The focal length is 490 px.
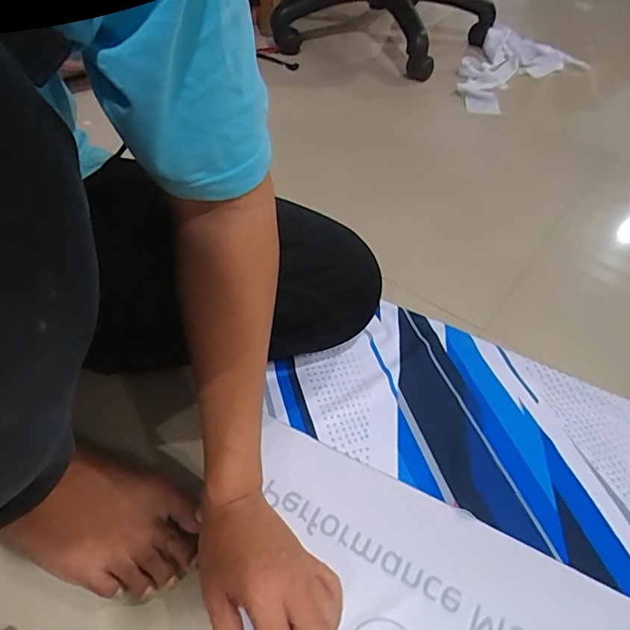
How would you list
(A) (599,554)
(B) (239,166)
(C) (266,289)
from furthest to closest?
(A) (599,554), (C) (266,289), (B) (239,166)

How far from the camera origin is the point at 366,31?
1.259m

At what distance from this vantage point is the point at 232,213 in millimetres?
354

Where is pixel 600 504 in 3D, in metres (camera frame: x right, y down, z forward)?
(0.289, 0.193, 0.492)

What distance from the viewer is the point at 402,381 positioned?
0.573 m

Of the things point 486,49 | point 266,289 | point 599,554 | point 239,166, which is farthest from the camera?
point 486,49

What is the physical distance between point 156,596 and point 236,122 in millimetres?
389

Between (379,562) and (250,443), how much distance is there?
0.165m

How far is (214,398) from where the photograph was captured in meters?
0.399

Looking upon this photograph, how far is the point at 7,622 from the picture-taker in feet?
1.314

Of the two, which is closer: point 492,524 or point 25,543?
point 25,543

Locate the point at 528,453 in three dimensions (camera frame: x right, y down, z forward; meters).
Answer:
(0.230, 0.150, 0.525)

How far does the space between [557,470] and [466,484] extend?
0.105 metres

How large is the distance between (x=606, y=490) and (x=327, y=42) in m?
1.274

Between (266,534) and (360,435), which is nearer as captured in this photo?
(266,534)

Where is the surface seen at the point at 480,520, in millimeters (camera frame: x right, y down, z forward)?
(161, 200, 472)

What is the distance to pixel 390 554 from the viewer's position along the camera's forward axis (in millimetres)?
451

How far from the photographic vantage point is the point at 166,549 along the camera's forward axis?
0.427 metres

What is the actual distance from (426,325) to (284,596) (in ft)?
1.182

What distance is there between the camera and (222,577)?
385 mm

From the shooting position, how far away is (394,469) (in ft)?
1.648

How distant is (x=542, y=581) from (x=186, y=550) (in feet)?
1.050

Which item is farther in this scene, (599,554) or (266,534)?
(599,554)
